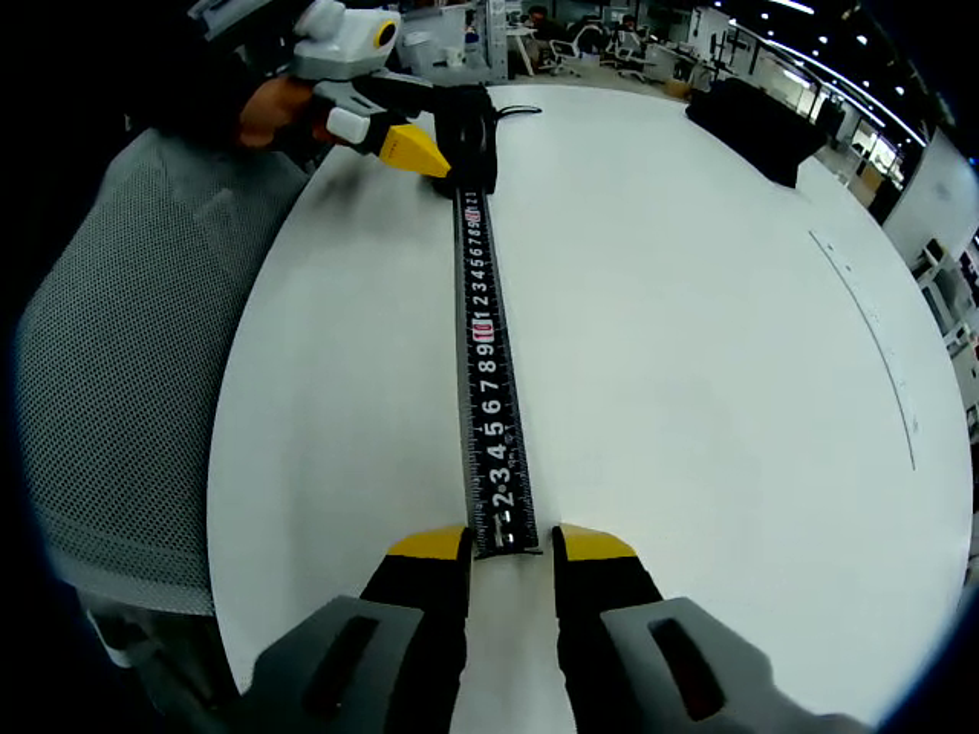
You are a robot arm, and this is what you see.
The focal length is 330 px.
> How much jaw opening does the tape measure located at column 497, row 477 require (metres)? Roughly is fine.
Around 0.02 metres across.
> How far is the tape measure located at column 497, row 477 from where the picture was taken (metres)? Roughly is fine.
About 0.12 metres from the camera.
